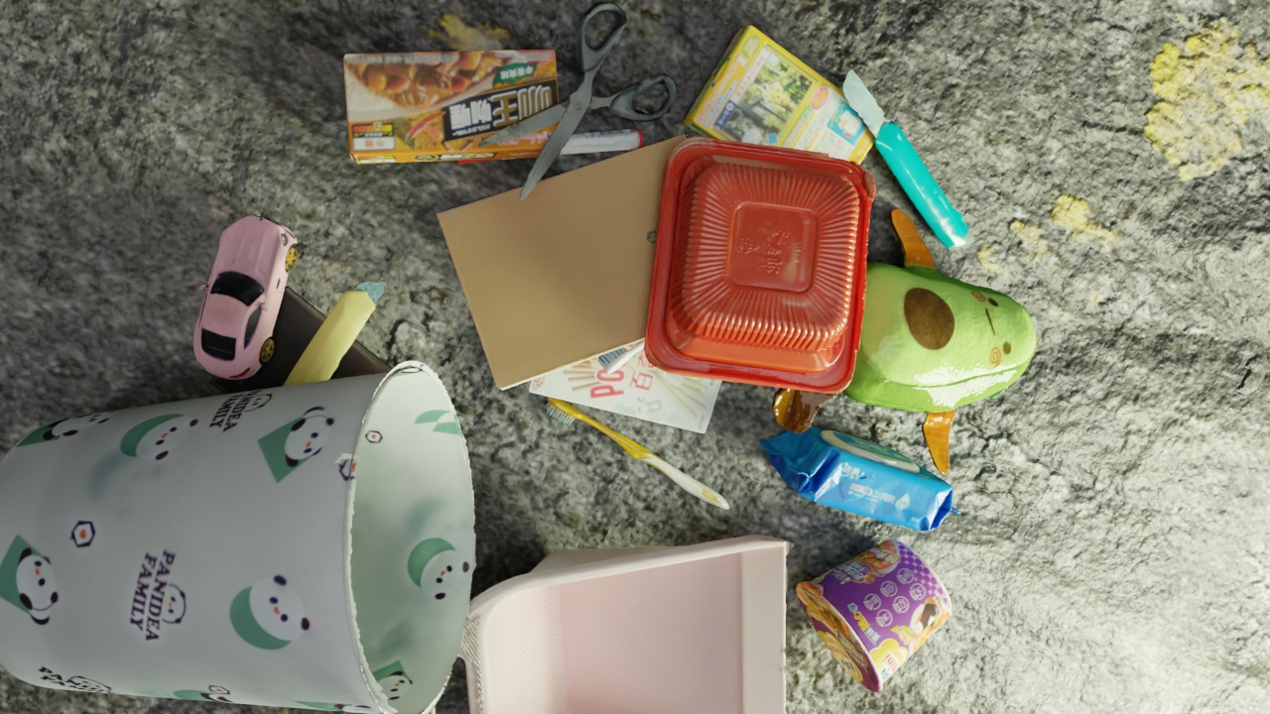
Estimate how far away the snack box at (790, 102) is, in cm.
72.9
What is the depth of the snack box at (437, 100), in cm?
67.1
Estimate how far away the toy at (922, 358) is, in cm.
75.2
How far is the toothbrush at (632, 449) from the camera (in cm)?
77.6
